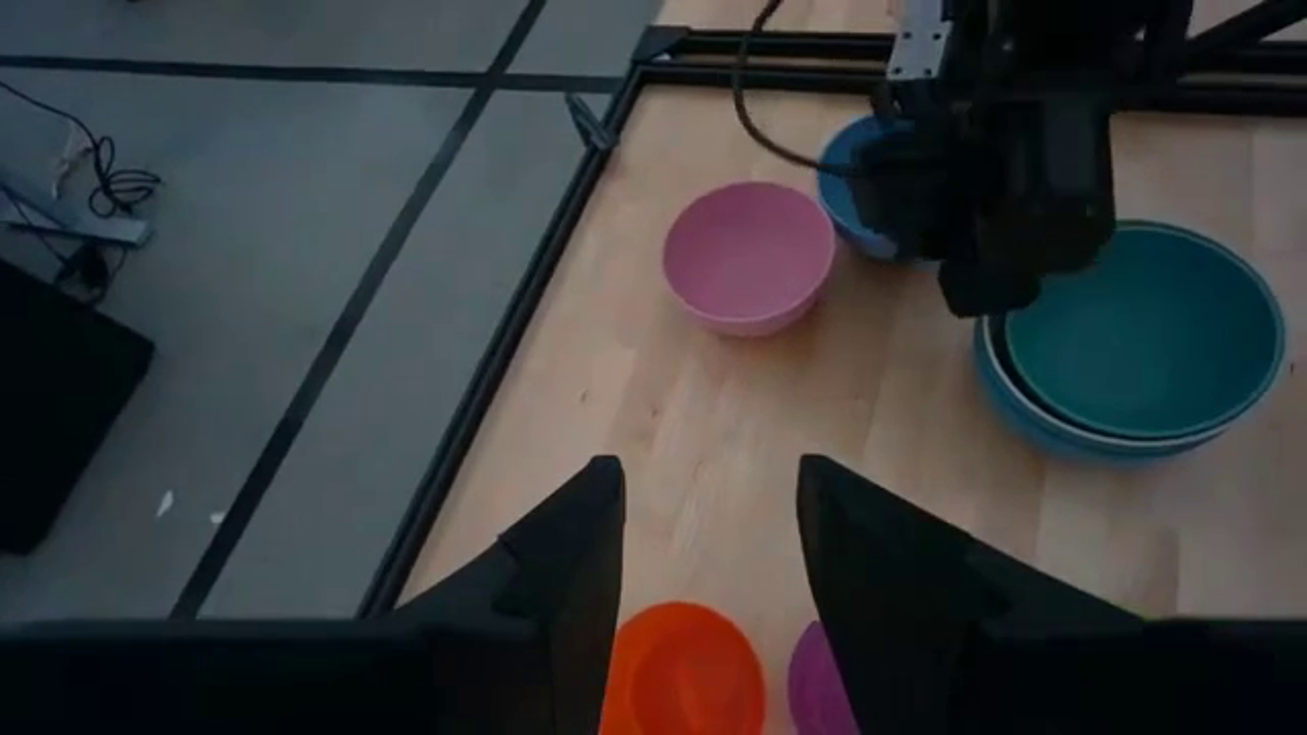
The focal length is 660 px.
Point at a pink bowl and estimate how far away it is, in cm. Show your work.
Position in the image: (750, 237)
Opposite edges: (664, 259), (834, 259)
Size in pixels = 834 − 664 = 170 px
Real size ≈ 14.6 cm
Distance from the camera = focal length × real size ÷ size in pixels = 660 × 14.6 ÷ 170 = 56.7 cm
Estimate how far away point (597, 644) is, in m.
0.083
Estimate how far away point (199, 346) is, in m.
1.746
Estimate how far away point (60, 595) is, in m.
1.462
